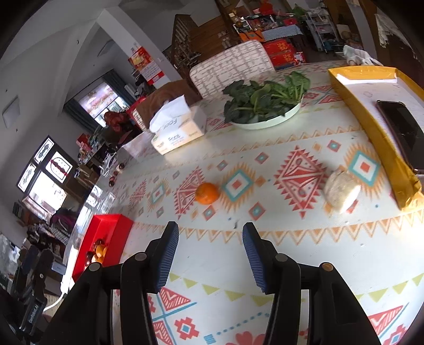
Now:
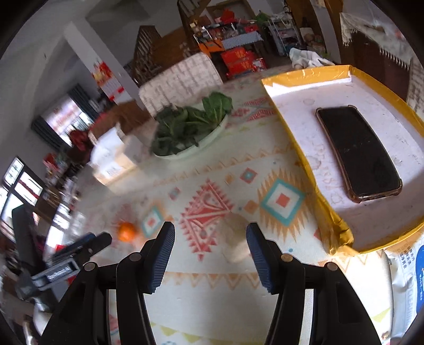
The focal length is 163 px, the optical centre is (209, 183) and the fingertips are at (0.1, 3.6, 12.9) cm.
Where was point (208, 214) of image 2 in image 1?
[304, 175]
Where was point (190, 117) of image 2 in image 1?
[273, 91]
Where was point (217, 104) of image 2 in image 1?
[299, 83]
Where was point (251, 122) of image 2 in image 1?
[323, 104]
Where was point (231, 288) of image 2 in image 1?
[334, 240]
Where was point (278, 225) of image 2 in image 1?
[365, 185]
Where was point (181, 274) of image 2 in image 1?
[281, 233]
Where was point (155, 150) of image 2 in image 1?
[232, 119]
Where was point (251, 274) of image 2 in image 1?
[350, 226]
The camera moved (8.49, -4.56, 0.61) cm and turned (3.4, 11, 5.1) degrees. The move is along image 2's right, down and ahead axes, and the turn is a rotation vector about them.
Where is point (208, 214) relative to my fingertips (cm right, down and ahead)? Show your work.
In image 1: (304, 175)
Lens distortion: too large to triangulate
Estimated depth ~ 19.8 cm
Right of the camera = (x - centre x) * depth / focal length = (208 - 209) * 19.8 / 163 = -0.1 cm
Down from the camera = (y - centre y) * depth / focal length = (214 - 183) * 19.8 / 163 = 3.8 cm
Offset = (right, down, depth) - fingertips = (-0.1, 3.8, 19.8) - (0.1, 3.6, 12.9) = (-0.2, 0.2, 6.9) cm
Is that point where the fingertips would close? no
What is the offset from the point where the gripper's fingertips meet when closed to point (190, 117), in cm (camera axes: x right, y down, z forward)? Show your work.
In image 1: (273, 91)
Lens distortion: too large to triangulate
Estimated depth ~ 26.0 cm
Right of the camera ~ -3.3 cm
Down from the camera ~ -11.1 cm
Offset = (right, down, depth) - fingertips = (-3.3, -11.1, 26.0) - (0.1, 3.6, 12.9) = (-3.4, -14.7, 13.1) cm
Is that point where the fingertips would close? no
